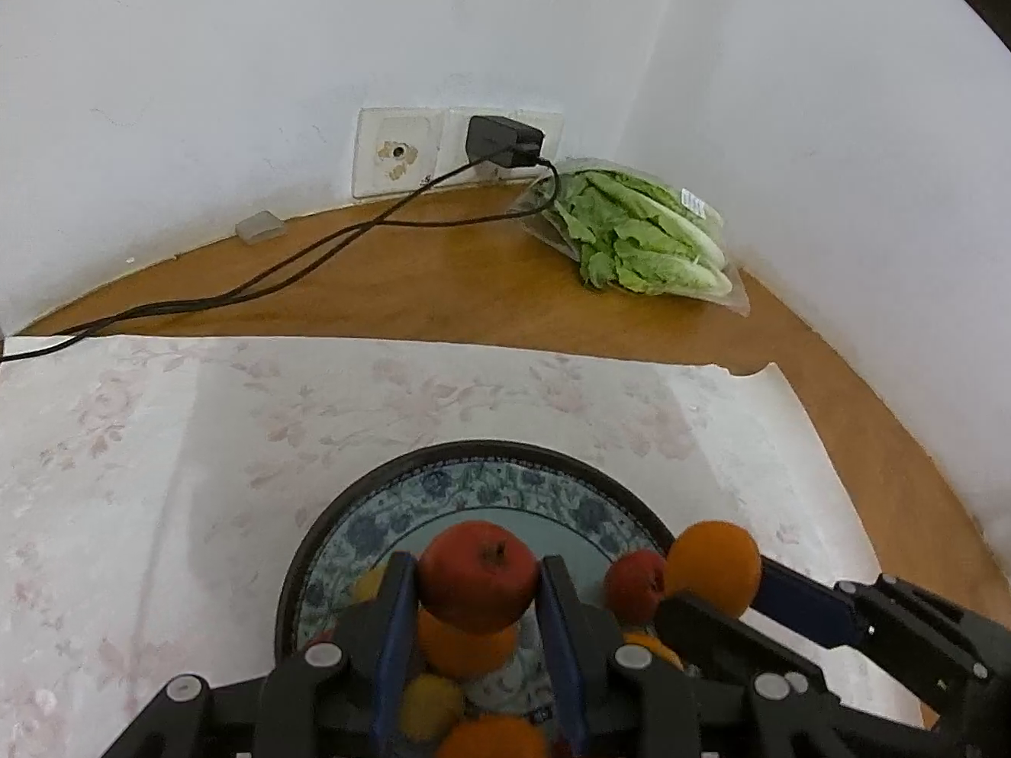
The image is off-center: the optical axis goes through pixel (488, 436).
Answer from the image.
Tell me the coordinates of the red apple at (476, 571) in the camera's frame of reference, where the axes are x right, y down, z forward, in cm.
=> [0.1, 2.8, 10.5]
